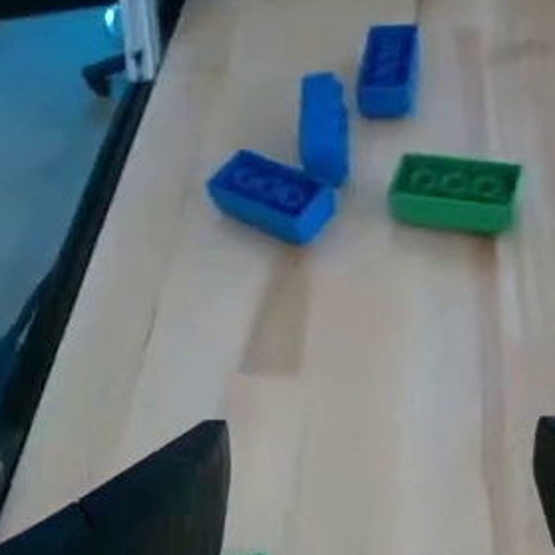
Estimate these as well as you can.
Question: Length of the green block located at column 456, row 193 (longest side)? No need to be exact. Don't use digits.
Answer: seven centimetres

